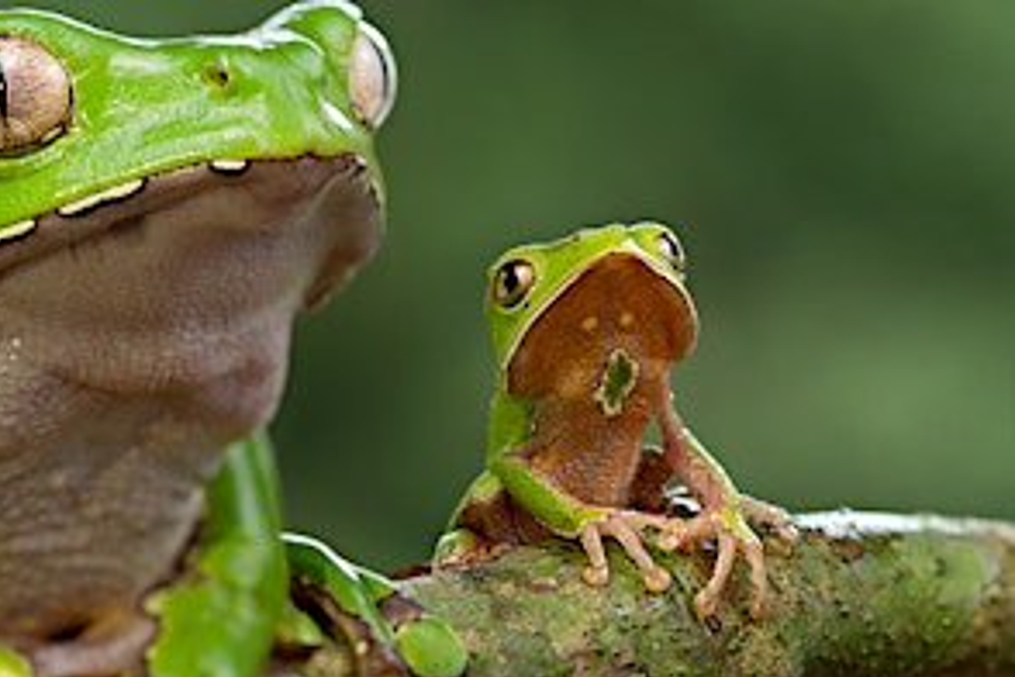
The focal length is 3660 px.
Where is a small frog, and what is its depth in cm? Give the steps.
Pixel: (602, 416)
Endpoints: (557, 243), (650, 588)
Size in the image = √((650 - 557)² + (588 - 243)²) = 357 px
Real size ≈ 3.9 cm
Depth = focal length × real size / size in the image = 3660 × 3.9 / 357 = 40.0 cm
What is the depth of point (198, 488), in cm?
42.8
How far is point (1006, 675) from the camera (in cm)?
45.4
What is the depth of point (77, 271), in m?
0.381
